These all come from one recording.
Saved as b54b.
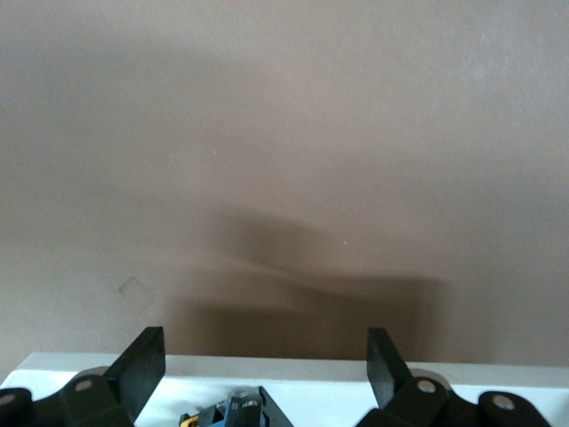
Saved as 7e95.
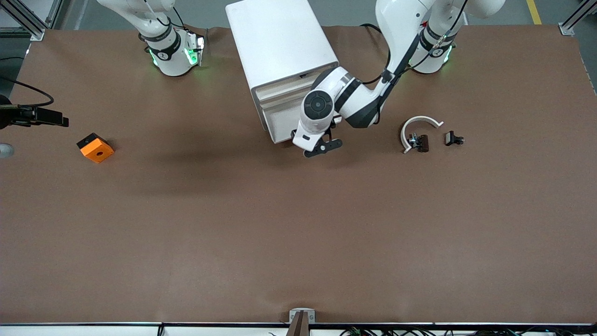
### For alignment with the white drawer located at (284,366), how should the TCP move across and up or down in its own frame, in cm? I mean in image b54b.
right 0.9 cm, down 1.4 cm

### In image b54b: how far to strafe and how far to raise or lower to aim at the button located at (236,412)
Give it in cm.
left 1.5 cm, down 3.2 cm

